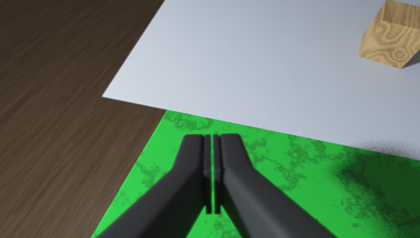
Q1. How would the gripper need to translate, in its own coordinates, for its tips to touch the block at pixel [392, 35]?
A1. 16.7 cm right; 3.1 cm up; 14.1 cm forward

